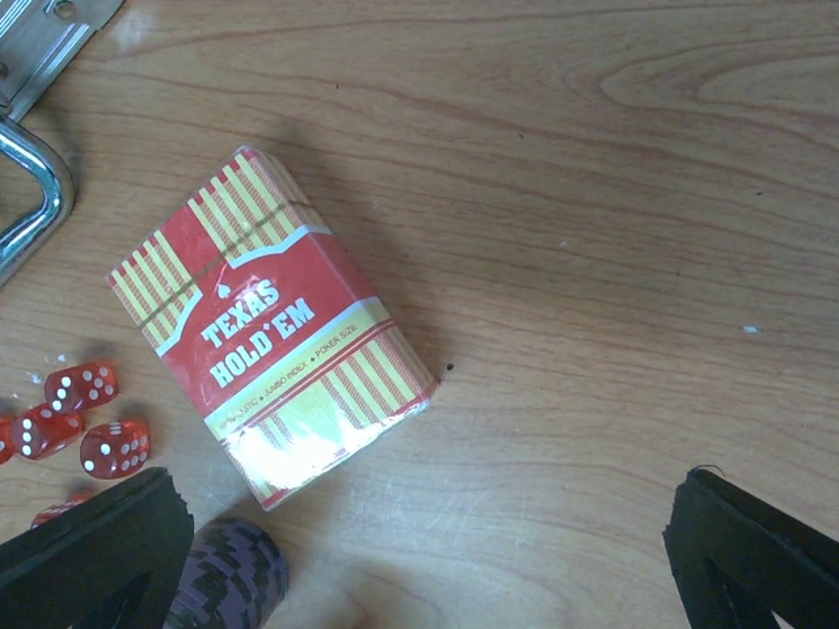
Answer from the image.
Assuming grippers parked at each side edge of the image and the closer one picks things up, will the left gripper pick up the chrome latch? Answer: yes
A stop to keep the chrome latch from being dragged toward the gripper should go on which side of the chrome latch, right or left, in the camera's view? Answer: right
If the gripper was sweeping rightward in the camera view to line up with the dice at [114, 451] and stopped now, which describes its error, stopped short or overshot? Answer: overshot
